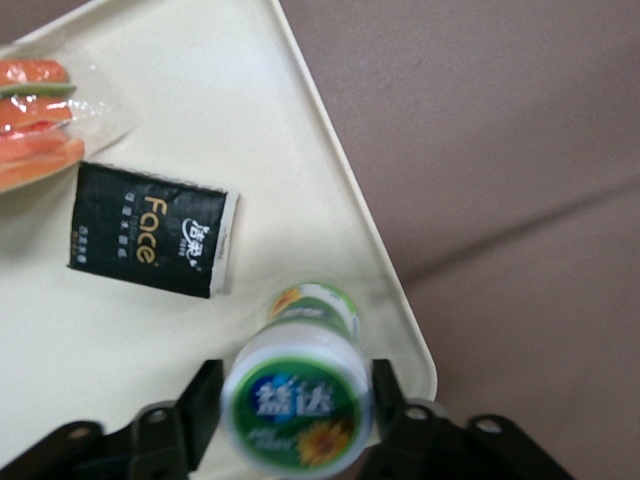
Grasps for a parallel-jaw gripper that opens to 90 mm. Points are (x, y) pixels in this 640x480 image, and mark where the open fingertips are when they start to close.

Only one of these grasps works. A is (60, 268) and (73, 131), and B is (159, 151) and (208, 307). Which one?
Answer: B

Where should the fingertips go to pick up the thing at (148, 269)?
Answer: [[155, 293], [175, 154]]

